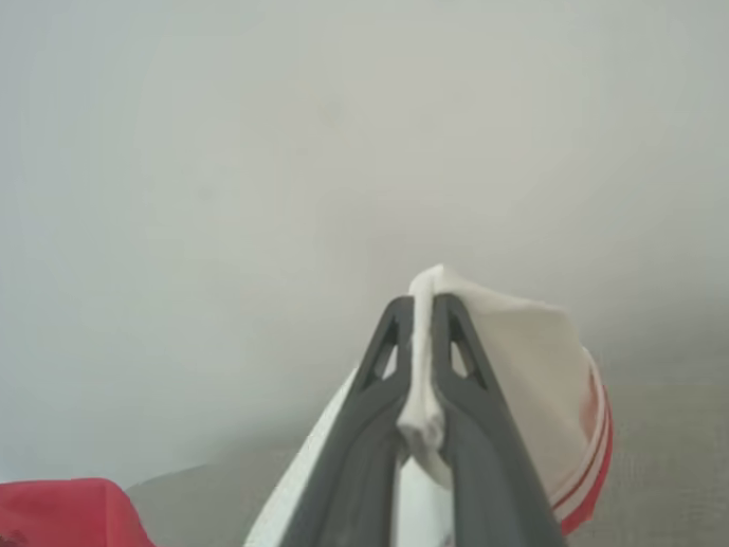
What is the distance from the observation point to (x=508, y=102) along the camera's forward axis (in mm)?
413

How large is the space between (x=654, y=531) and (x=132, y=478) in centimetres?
87.0

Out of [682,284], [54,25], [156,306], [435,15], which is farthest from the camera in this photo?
[156,306]

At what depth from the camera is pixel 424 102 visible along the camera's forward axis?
43.5cm

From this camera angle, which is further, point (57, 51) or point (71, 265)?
point (71, 265)

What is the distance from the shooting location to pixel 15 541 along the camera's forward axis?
27.2cm

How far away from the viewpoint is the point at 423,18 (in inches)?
15.78

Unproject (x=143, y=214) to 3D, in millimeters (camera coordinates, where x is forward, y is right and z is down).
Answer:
(592, -232, -62)

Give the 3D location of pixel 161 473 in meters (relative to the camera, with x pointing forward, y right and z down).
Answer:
(0.885, -0.330, 0.328)

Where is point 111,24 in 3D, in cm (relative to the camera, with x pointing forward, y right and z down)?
(48.5, -21.5, -21.3)

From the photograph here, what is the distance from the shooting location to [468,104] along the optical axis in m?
0.424

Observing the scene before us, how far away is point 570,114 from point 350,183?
0.205 m

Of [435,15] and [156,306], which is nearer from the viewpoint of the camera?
[435,15]

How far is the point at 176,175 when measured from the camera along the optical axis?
55.1 centimetres

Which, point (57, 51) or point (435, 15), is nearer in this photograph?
point (435, 15)

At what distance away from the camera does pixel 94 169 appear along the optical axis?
0.579 meters

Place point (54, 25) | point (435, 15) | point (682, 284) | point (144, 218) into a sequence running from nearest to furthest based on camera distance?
point (435, 15), point (682, 284), point (54, 25), point (144, 218)

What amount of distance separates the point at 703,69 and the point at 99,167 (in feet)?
1.847

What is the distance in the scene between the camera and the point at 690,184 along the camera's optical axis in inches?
15.75

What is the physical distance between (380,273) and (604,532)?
320 mm

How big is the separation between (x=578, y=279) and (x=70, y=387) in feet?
2.406

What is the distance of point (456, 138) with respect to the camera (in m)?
0.441

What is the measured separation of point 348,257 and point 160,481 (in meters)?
0.519
